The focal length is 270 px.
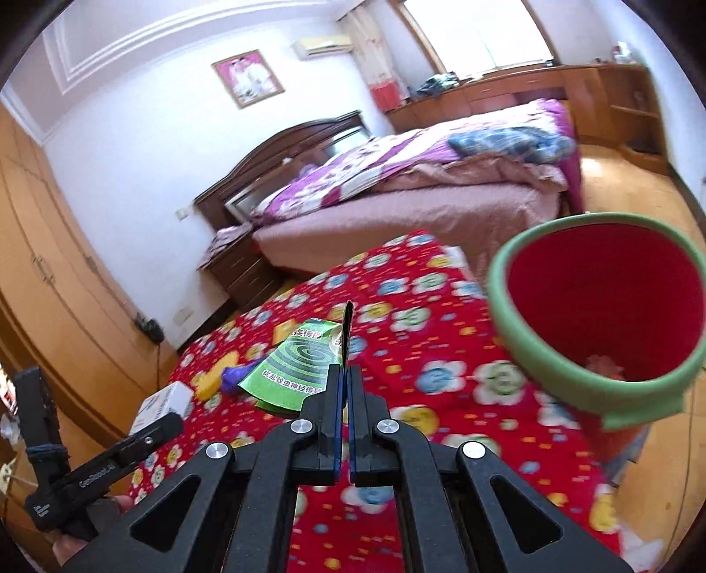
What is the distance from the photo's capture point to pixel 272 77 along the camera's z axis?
202.2 centimetres

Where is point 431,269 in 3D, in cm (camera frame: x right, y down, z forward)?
(10.4, -3.9, 32.6)

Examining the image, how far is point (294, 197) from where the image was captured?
182.3 centimetres

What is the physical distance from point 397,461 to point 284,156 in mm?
2687

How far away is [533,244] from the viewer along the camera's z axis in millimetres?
251

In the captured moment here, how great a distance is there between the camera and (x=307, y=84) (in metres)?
2.270

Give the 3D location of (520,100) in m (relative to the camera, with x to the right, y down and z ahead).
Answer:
(1.710, -1.991, 1.728)

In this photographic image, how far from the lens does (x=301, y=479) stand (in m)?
0.065

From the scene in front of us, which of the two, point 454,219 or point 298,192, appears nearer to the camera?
point 454,219

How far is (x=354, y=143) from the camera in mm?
2659

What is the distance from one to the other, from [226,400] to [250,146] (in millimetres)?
2457

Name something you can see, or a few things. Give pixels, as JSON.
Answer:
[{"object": "green mosquito-coil packet", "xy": [295, 370]}]

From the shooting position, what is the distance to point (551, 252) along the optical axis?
254 mm

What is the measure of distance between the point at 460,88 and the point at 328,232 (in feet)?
8.365

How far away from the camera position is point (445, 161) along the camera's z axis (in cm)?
78.0

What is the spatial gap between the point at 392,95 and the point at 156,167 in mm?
2839

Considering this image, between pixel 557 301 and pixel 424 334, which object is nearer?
pixel 424 334

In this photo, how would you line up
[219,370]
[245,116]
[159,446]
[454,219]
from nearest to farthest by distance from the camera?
[159,446] → [219,370] → [454,219] → [245,116]
